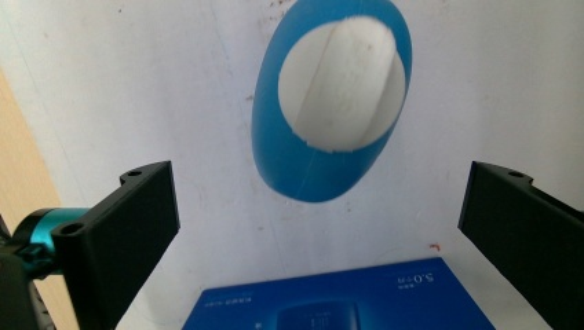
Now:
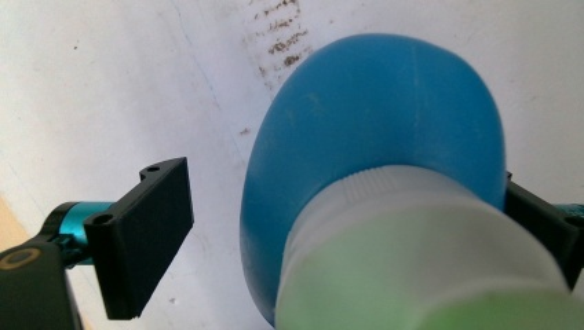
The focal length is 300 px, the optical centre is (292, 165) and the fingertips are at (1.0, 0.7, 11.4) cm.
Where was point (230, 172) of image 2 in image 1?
[233, 131]
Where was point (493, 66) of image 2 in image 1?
[456, 67]
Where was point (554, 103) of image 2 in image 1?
[502, 104]
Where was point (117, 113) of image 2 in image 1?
[145, 70]
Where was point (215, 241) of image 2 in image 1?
[211, 192]
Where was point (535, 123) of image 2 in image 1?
[486, 118]
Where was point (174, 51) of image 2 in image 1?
[201, 23]
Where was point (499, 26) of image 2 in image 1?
[462, 36]
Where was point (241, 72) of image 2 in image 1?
[254, 48]
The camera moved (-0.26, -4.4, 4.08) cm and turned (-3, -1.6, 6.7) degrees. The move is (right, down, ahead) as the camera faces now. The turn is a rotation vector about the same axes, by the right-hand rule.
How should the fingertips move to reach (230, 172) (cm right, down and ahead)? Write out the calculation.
In image 1: (233, 131)
Lens distortion: small
With the camera's turn undone = (233, 131) rotated by (3, 1.6, -6.7) degrees = (237, 122)
Shift in y = 122 - 172 = -50 px
Pixels from centre = 122 - 165 = -43 px
Depth = (focal length · move down - pixels from centre · move ahead) / shift = (300 · (-4.4) - (-43) · 4.08) / (-50) = (-1320 - (-175.44)) / (-50) = -1144.56 / (-50) = 22.9 cm
Right of the camera = (x - centre x) · depth / focal length = (230 - 292) · 22.9 / 300 = -4.7 cm
Down from the camera = (y - centre y) · depth / focal length = (172 - 165) · 22.9 / 300 = 0.5 cm
From the fingertips = (right, down, depth) - fingertips = (-4.7, 0.5, 22.9) - (1.0, 0.7, 11.4) = (-5.7, -0.2, 11.5) cm
Is that point where the fingertips would close? no
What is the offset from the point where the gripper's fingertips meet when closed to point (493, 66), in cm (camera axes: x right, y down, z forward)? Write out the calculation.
In image 1: (456, 67)
Lens distortion: small
With the camera's turn undone = (456, 67) rotated by (3, 1.6, -6.7) degrees = (457, 28)
Shift in y = 28 - 66 = -38 px
Pixels from centre = 28 - 165 = -137 px
Depth = (focal length · move down - pixels from centre · move ahead) / shift = (300 · (-4.4) - (-137) · 4.08) / (-38) = (-1320 - (-558.96)) / (-38) = -761.04 / (-38) = 20.0 cm
Right of the camera ≈ 13.6 cm
Down from the camera ≈ -6.7 cm
From the fingertips = (right, down, depth) - fingertips = (13.6, -6.7, 20.0) - (1.0, 0.7, 11.4) = (12.6, -7.4, 8.6) cm
Is that point where the fingertips would close? no
